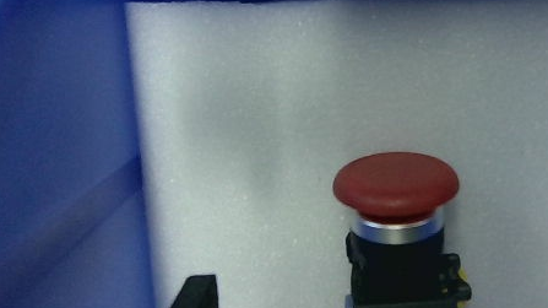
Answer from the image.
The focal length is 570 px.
Input: 2 centimetres of clearance, enough for the red button?
1) No 2) Yes
Output: 1
